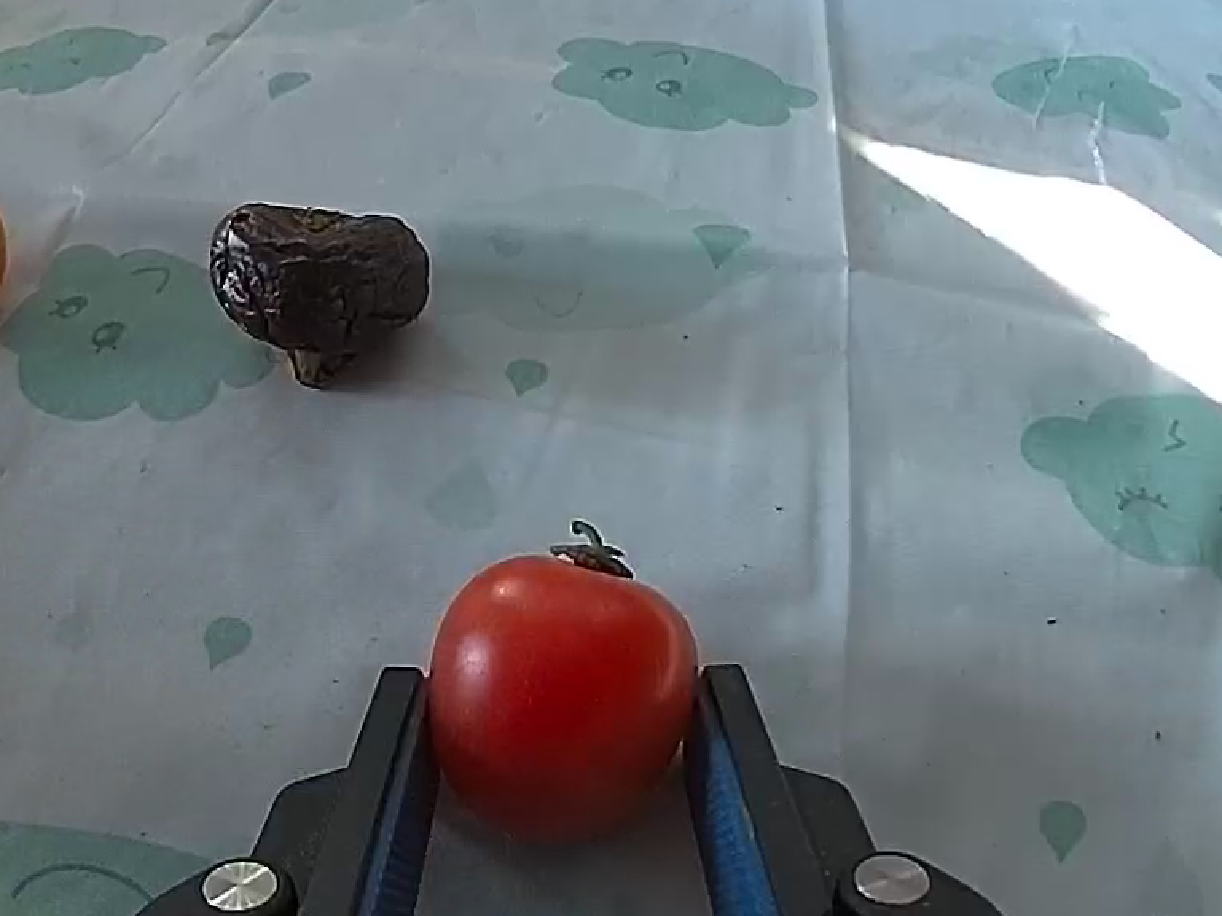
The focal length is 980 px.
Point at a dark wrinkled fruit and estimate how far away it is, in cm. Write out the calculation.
Position in the image: (319, 282)
Edge pixels: (239, 325), (390, 216)
Span in the image = √((390 − 239)² + (325 − 216)²) = 186 px
True span ≈ 3.1 cm
Distance from the camera = focal length × true span / span in the image = 980 × 3.1 / 186 = 16.3 cm
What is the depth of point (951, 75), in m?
0.239
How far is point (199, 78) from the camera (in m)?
0.244
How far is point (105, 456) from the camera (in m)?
0.160
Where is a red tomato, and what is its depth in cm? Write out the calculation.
Position in the image: (558, 663)
Edge pixels: (461, 794), (652, 589)
Span in the image = √((652 − 461)² + (794 − 589)²) = 280 px
True span ≈ 3.2 cm
Distance from the camera = focal length × true span / span in the image = 980 × 3.2 / 280 = 11.2 cm
